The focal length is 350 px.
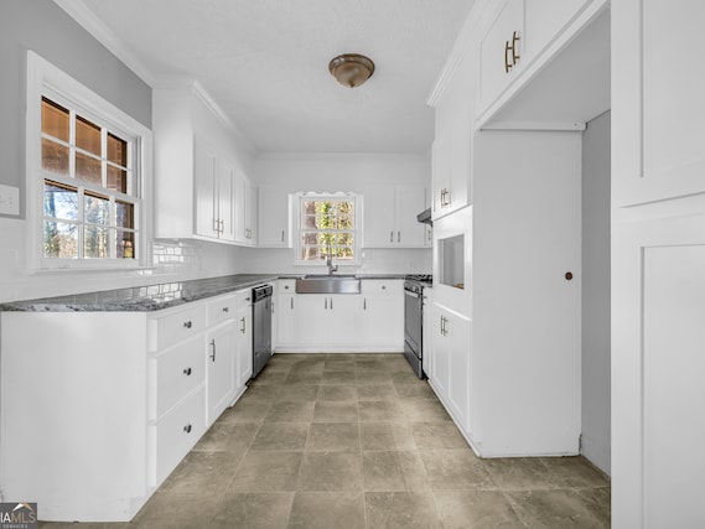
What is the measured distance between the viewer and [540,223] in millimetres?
1985

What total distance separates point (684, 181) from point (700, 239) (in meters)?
0.13

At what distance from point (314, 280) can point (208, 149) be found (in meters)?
1.81

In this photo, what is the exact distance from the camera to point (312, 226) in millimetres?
4835

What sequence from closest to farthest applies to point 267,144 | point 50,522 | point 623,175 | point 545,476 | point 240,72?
point 623,175, point 50,522, point 545,476, point 240,72, point 267,144

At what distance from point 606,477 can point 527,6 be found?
2.25 metres

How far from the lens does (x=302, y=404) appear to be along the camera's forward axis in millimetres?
2760

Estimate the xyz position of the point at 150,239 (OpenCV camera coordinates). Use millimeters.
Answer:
(-1528, -188, 2666)

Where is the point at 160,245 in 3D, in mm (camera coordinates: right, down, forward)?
(-1532, -149, 2810)

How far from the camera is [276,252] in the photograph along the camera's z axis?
4.81 metres

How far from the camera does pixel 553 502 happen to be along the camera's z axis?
64.5 inches

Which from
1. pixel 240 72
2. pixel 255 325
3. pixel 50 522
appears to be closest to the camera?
pixel 50 522

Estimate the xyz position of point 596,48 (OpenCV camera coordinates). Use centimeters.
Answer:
(86, -76, 124)

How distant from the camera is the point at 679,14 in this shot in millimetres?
741

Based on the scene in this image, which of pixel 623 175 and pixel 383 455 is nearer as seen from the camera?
pixel 623 175

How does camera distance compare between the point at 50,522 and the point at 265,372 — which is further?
the point at 265,372

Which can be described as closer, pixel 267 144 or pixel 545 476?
pixel 545 476

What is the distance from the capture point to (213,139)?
3.17m

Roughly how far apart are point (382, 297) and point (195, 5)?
3.15 m

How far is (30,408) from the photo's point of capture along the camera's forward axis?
153cm

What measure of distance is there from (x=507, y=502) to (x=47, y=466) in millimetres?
2066

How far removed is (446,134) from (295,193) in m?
2.58

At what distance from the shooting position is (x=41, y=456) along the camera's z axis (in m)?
1.54
